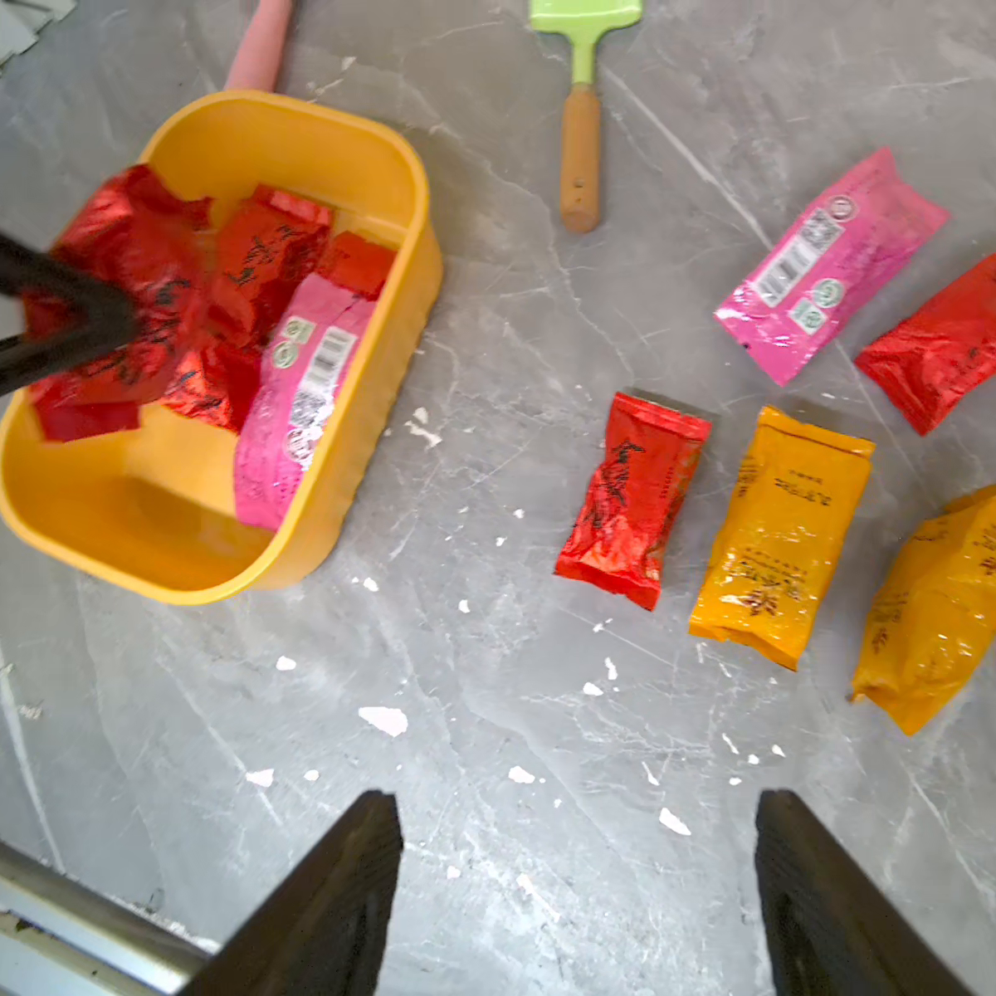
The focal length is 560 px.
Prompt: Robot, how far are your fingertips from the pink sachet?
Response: 29.0 cm

